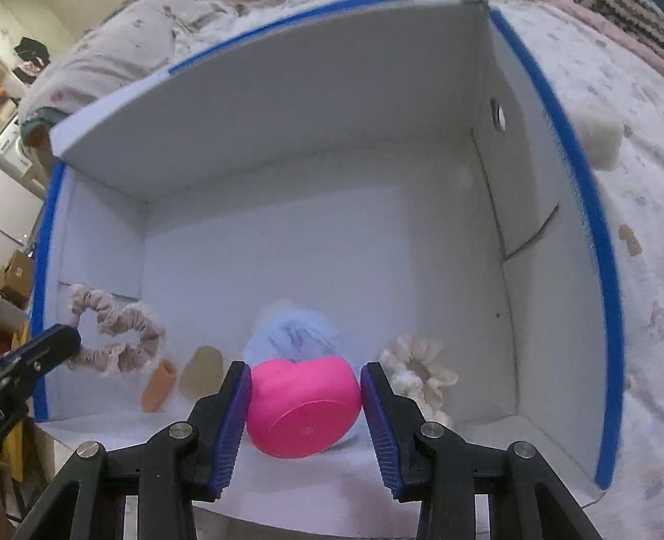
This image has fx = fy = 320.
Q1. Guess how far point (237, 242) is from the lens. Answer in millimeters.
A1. 255 millimeters, roughly.

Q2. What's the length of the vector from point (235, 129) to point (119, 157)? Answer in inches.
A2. Somewhere around 4.2 inches.

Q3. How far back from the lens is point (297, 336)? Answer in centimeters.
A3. Maybe 17.5 centimeters.

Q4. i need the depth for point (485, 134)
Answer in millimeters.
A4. It's about 198 millimeters away.

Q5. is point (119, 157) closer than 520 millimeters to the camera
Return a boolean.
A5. true

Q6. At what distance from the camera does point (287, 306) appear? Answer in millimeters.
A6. About 231 millimeters from the camera.

